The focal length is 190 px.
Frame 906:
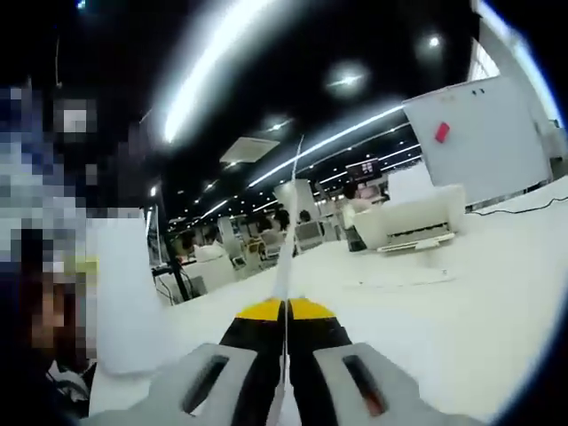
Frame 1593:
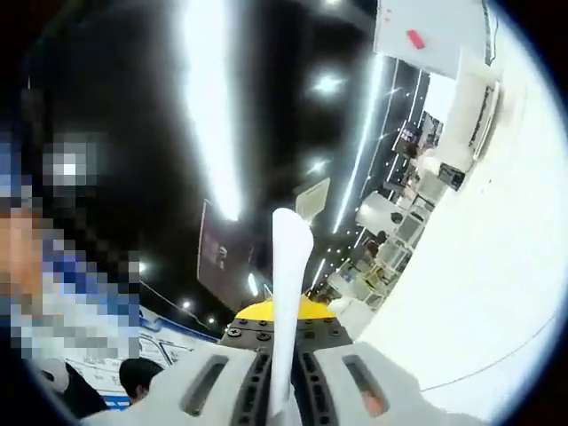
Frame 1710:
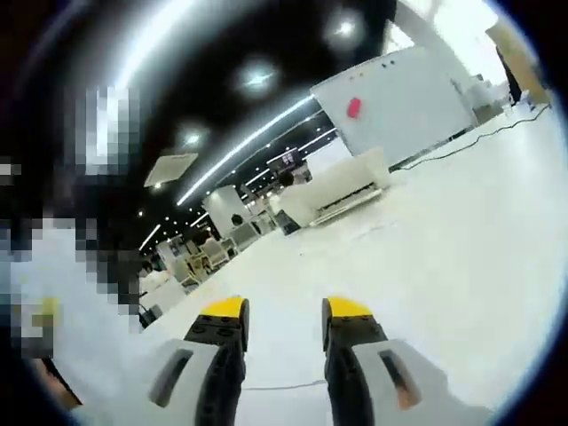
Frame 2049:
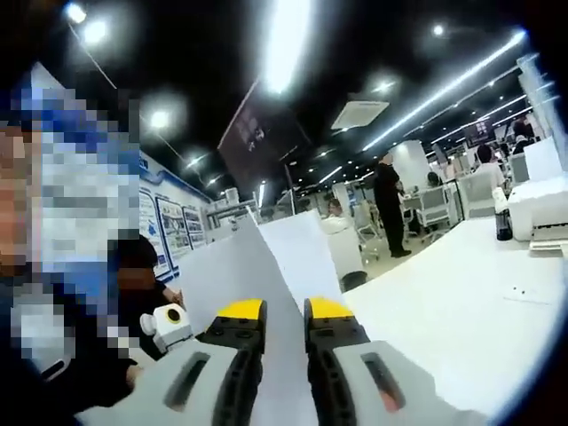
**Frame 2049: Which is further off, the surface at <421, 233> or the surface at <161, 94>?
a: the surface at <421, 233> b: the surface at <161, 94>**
a: the surface at <421, 233>

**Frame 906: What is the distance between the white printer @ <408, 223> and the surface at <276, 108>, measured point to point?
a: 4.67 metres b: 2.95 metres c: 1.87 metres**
b: 2.95 metres

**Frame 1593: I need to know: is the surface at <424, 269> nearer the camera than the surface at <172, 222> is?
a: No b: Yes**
b: Yes

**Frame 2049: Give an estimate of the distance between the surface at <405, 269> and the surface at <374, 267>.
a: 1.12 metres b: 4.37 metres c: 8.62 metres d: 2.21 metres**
d: 2.21 metres

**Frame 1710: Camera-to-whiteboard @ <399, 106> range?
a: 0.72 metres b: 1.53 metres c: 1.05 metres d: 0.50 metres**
a: 0.72 metres

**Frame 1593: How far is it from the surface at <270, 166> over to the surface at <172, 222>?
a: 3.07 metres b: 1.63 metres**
b: 1.63 metres

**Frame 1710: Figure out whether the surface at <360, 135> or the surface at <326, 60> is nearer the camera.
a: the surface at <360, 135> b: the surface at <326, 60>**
a: the surface at <360, 135>

